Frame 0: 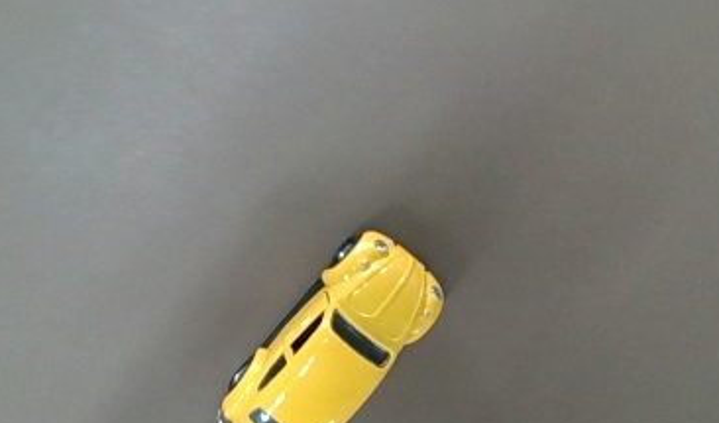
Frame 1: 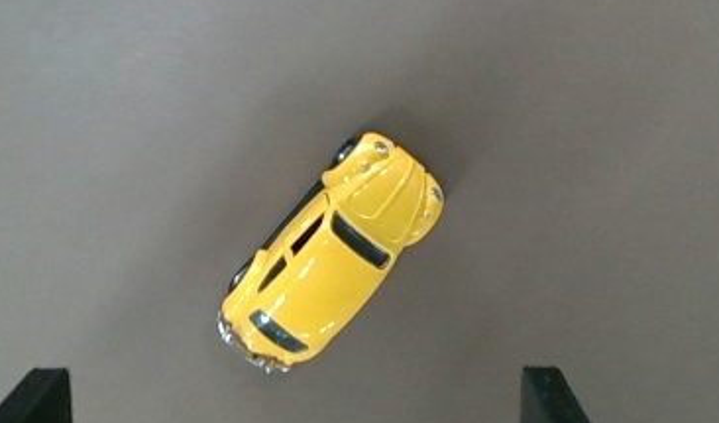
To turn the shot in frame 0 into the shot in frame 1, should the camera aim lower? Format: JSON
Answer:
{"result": "yes"}
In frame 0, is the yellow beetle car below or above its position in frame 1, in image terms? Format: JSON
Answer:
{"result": "below"}
